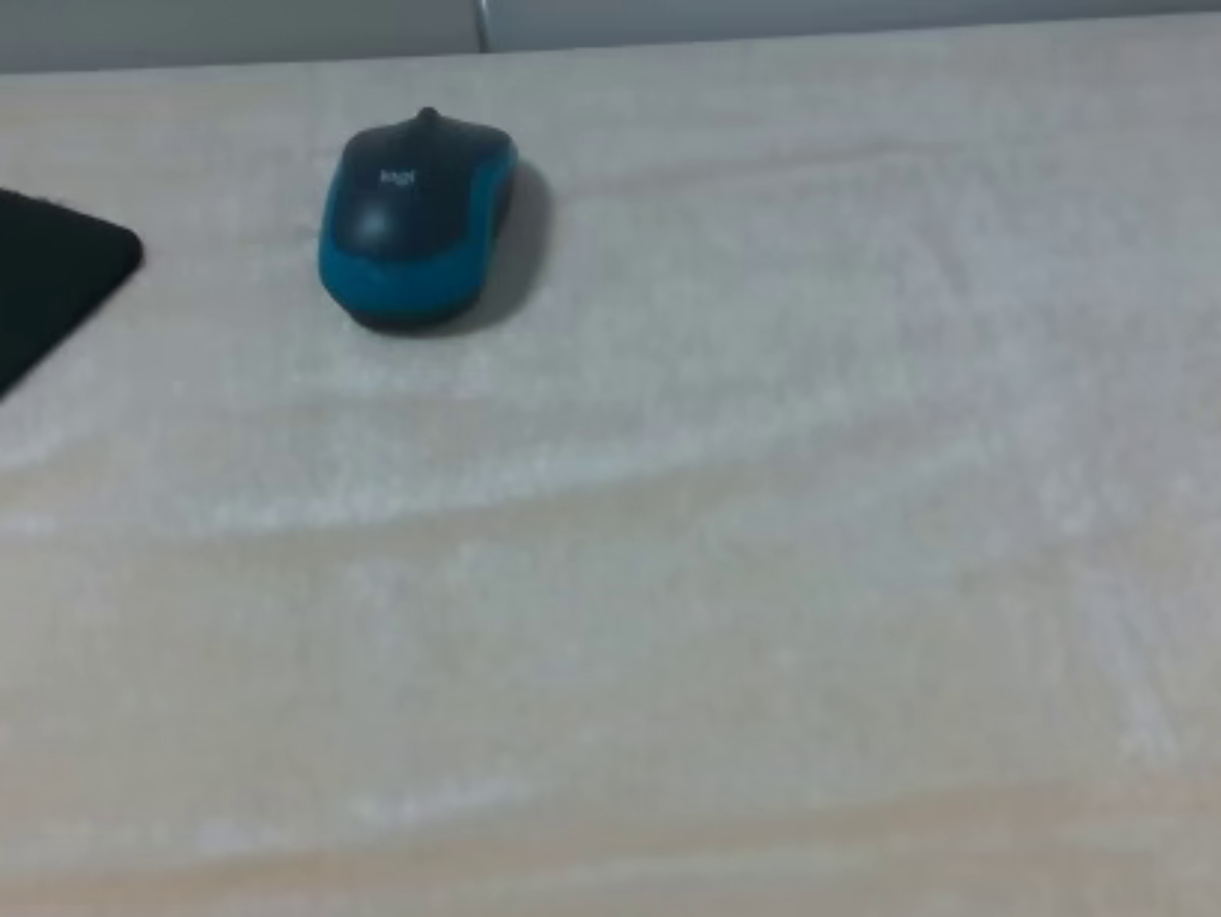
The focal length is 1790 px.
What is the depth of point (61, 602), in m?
0.50
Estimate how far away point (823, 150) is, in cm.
61.2
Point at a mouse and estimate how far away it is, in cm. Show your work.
Location: (418, 186)
Edge pixels: (330, 196), (492, 246)
Apparent size = sqrt((492 - 330)^2 + (246 - 196)^2) = 170 px
Actual size ≈ 5.3 cm
Distance from the camera = focal length * actual size / apparent size = 1790 * 5.3 / 170 = 55.8 cm
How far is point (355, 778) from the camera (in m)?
0.45
